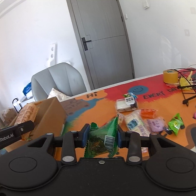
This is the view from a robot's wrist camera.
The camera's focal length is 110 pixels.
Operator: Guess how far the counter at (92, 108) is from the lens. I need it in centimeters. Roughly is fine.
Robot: 44cm
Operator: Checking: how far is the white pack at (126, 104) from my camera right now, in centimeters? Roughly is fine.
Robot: 36cm
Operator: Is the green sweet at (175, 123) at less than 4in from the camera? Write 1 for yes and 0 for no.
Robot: 0
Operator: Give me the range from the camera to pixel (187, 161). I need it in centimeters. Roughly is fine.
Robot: 4cm
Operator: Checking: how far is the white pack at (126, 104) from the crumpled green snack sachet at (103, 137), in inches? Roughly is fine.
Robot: 10in
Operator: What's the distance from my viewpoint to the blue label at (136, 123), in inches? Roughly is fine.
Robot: 10in
